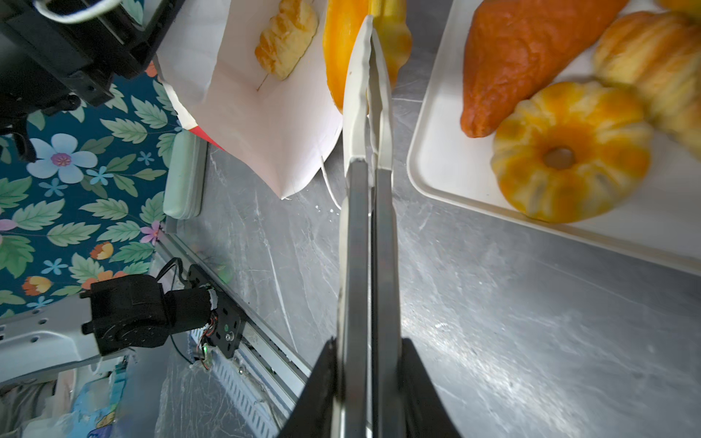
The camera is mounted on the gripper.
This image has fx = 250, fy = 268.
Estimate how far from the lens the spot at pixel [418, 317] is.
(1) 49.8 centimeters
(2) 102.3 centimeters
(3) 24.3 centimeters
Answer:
3
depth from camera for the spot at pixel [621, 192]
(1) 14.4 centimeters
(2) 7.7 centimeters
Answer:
1
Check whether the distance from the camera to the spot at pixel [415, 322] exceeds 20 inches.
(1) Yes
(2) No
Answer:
2
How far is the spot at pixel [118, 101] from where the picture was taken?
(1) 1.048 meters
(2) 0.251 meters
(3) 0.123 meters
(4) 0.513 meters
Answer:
4
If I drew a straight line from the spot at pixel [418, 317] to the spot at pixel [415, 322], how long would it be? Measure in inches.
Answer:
0.2 inches
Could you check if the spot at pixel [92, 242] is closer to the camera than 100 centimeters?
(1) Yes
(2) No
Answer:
1
